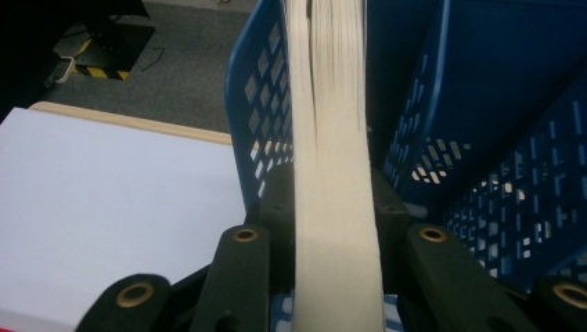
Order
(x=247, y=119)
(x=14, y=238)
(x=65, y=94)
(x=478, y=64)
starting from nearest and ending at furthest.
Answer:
(x=247, y=119)
(x=478, y=64)
(x=14, y=238)
(x=65, y=94)

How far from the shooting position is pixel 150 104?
4.386 ft

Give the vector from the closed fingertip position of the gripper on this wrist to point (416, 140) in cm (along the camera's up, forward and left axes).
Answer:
(1.8, 1.6, -4.3)

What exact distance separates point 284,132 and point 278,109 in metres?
0.024

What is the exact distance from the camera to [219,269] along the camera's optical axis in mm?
60

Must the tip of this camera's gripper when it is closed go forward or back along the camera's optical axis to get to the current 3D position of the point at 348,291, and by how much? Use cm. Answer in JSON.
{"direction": "back", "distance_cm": 4.6}

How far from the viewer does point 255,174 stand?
183 millimetres

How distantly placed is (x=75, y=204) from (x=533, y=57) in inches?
20.18

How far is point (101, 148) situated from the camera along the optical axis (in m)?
0.450

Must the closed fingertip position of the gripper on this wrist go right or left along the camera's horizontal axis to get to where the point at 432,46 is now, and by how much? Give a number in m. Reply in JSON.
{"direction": "right", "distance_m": 0.054}

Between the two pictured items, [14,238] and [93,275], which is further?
[14,238]

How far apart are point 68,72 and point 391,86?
1.759m

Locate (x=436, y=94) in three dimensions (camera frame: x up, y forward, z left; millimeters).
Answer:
(26, 111, -53)

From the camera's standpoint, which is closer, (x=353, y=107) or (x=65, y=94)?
(x=353, y=107)

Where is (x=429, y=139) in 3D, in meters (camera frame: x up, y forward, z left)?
(0.023, 0.258, -0.118)

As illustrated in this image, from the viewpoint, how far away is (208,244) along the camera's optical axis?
0.373 metres

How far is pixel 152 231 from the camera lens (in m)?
0.386

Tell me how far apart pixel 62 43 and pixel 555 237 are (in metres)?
1.997

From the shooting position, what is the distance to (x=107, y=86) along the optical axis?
4.623ft

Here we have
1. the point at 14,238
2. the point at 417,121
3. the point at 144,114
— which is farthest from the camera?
the point at 144,114

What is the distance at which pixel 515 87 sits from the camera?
0.604 feet

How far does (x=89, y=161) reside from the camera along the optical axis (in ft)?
1.451

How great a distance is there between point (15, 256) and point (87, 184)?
12.0cm

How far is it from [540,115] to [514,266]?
3.76 inches

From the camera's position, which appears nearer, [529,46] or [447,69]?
[529,46]

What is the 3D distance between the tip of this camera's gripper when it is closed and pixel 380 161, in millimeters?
199

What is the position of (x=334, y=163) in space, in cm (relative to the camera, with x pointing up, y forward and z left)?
(0.1, 7.5, -1.0)
